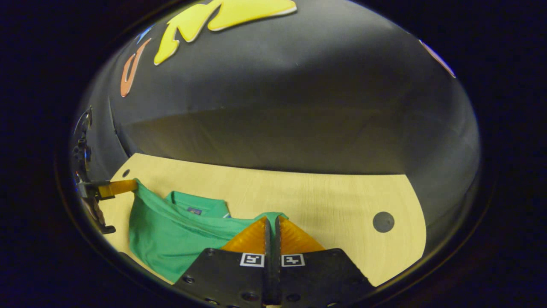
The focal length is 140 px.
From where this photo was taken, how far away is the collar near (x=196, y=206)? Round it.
I'd estimate 23 cm.
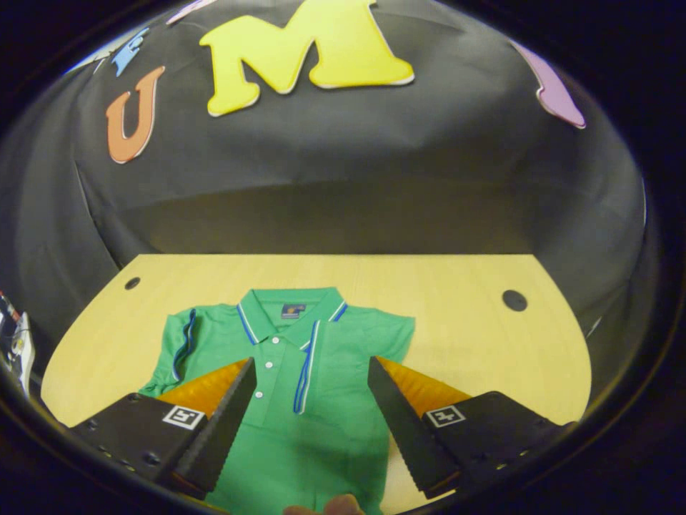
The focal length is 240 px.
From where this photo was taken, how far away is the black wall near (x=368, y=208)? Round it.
I'd estimate 37 cm.
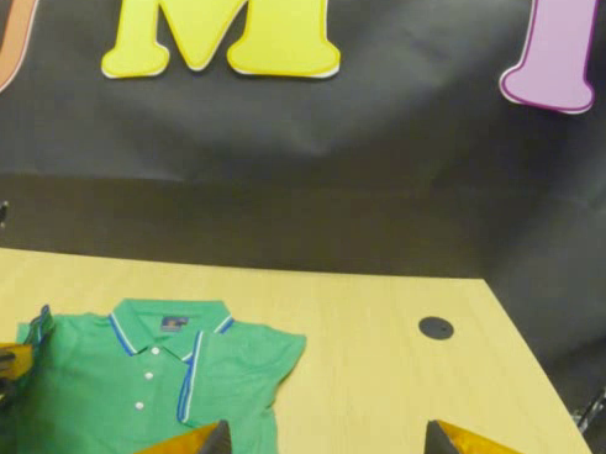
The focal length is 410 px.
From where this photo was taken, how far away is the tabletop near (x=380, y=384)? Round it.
I'd estimate 43 cm.
